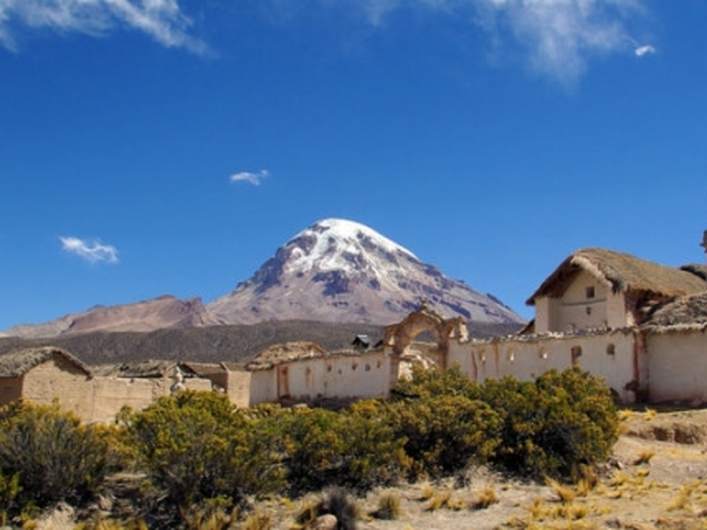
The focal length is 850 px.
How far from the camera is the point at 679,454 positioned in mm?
16440

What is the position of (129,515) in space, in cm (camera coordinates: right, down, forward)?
(-340, 384, 1322)

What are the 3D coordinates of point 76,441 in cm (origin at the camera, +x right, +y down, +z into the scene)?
(-441, 283, 1392)

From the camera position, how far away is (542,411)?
15918 millimetres

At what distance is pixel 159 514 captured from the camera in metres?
13.1

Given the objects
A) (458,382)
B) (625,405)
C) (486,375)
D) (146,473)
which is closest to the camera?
(146,473)

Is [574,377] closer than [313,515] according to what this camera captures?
No

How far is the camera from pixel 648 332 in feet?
73.8

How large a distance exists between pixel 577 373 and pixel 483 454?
331cm

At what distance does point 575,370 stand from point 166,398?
329 inches

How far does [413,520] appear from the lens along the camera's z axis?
12927 mm

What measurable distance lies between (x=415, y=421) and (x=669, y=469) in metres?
4.80

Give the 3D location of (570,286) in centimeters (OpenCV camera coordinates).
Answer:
(786, 78, 3011)

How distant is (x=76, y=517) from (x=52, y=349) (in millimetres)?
14009

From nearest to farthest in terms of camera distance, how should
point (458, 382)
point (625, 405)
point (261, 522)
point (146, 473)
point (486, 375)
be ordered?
1. point (261, 522)
2. point (146, 473)
3. point (458, 382)
4. point (625, 405)
5. point (486, 375)

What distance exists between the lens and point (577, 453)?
49.6ft

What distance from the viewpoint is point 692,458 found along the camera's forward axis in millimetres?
16056

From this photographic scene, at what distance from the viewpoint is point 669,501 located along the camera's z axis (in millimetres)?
13011

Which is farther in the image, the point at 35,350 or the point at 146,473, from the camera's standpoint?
the point at 35,350

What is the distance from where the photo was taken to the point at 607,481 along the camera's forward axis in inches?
582

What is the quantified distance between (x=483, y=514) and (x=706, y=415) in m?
8.89

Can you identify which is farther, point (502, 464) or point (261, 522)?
point (502, 464)

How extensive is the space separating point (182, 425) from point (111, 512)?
5.49 ft
